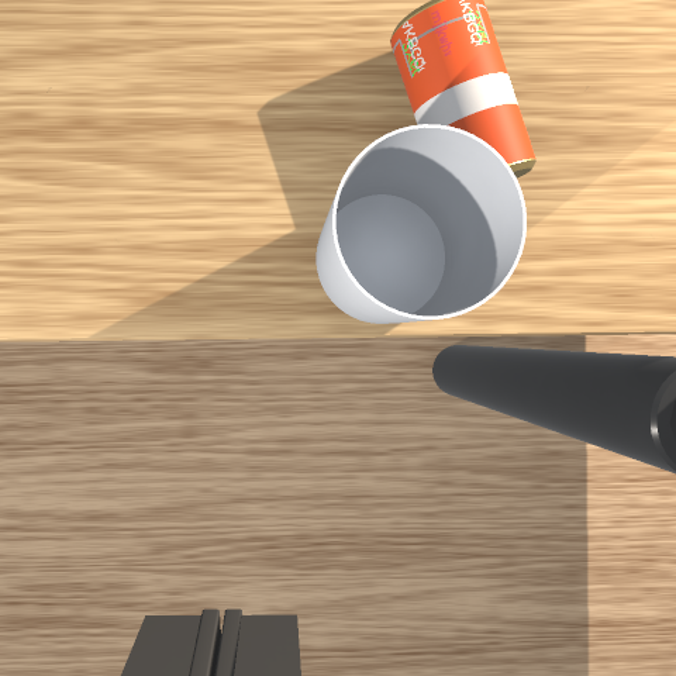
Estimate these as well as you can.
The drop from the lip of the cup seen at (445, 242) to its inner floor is 15.0 centimetres.
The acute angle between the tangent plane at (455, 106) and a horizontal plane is 29°.
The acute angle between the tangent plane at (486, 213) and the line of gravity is 0°.
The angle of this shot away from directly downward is 5°.
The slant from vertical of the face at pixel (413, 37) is 39°.
